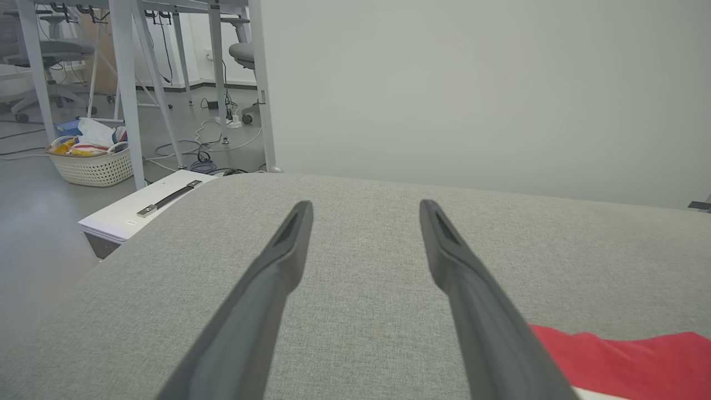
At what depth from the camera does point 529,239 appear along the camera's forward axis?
35.2cm

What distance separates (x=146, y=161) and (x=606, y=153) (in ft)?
5.957

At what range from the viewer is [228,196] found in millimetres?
435

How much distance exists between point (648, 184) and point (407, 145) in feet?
1.980

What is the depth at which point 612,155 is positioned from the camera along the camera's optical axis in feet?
2.019

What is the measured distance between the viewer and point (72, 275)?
731mm

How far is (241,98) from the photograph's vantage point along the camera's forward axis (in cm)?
237.5

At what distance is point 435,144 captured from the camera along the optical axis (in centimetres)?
67.4

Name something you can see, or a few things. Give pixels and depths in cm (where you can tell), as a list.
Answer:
- garment [622, 361]
- woven basket [91, 163]: 105.2 cm

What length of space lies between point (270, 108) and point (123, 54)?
1.814 feet

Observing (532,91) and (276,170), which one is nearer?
(532,91)

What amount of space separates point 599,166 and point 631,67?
0.226 metres

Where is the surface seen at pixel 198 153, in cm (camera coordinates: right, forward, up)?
(-85.2, 146.4, 20.9)

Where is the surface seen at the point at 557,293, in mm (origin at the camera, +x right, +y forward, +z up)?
(212, 277, -108)

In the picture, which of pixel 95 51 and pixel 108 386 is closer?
pixel 108 386

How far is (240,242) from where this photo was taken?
33.2 centimetres

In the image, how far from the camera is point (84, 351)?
212 mm
